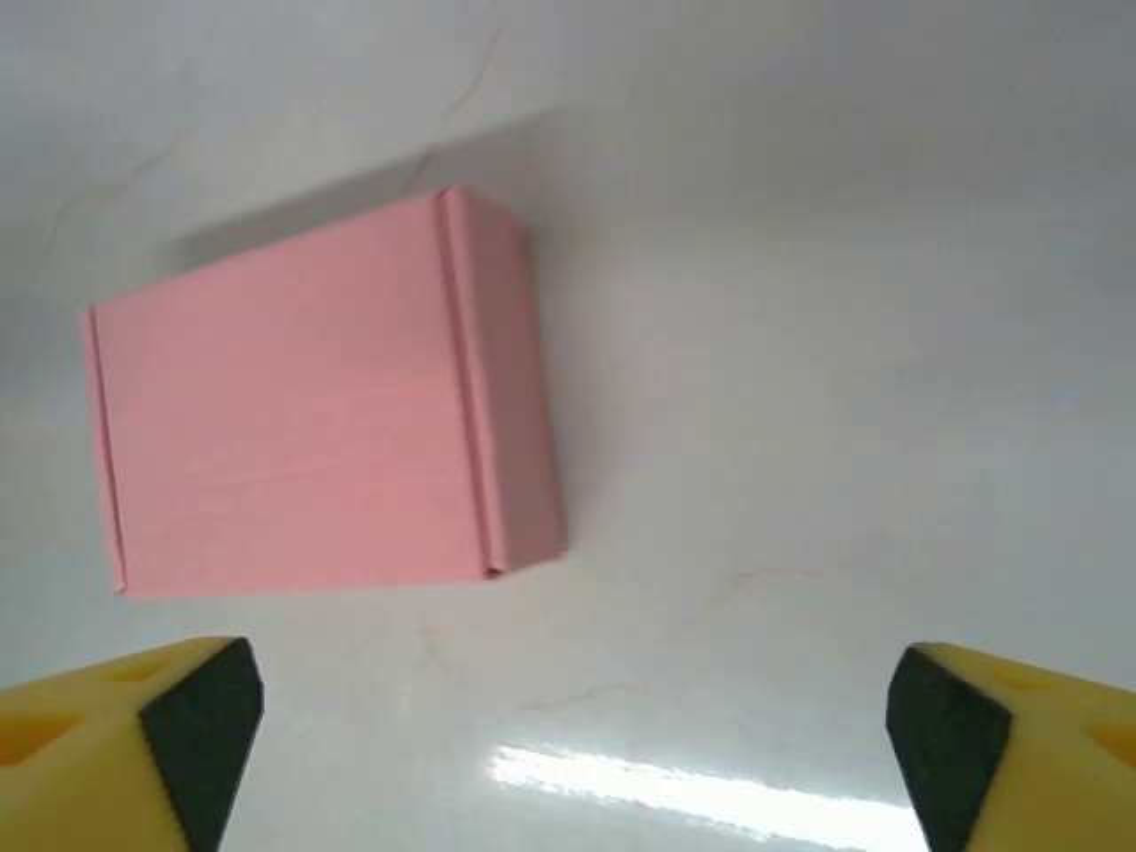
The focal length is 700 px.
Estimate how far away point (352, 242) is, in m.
0.191
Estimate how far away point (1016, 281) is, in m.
0.166
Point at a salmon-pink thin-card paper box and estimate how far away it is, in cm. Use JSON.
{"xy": [322, 412], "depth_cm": 19.6}
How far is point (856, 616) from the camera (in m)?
0.182
